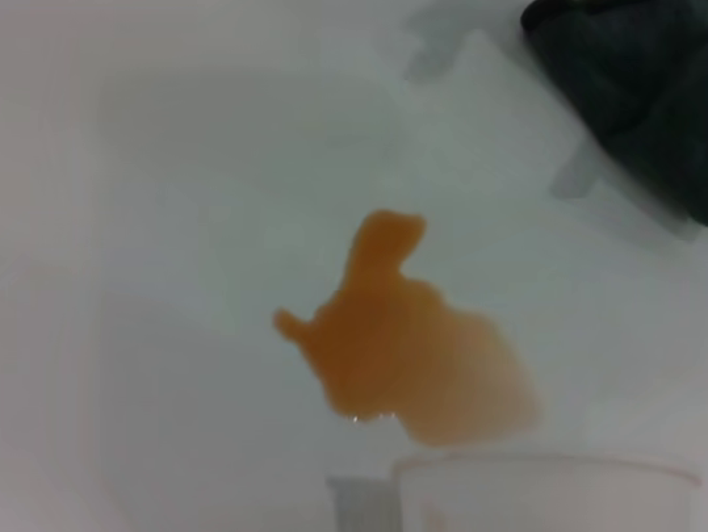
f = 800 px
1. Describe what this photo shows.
An irregular orange-brown puddle lies on a pale, smooth surface. A dark, cloth-like item is partly visible in the top right corner. A pale, rounded shape with a thin rim comes in from the bottom edge.
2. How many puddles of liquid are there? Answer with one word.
One
3. Which is nearer in depth, the rag @ <674, 74> or the spot @ <545, 519>?
That would be the spot @ <545, 519>.
4. Distance of the spot @ <545, 519> relative to the surface at <272, 180>?
13.7 cm
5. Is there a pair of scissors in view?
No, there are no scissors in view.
6. Depth estimate for the surface at <227, 22>, please.
The camera is 29.8 cm from the surface at <227, 22>.
